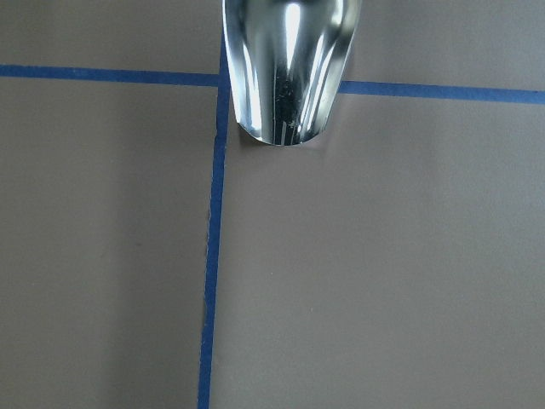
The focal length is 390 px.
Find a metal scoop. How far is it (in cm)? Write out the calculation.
Pixel: (286, 100)
Edges: (230, 72), (341, 72)
Size in the image = 341 - 230 = 111 px
Physical size ≈ 8.4 cm
Distance = focal length * physical size / size in the image = 390 * 8.4 / 111 = 29.5 cm
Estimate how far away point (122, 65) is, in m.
0.32
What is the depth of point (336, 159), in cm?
31.7
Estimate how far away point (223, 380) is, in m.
0.33
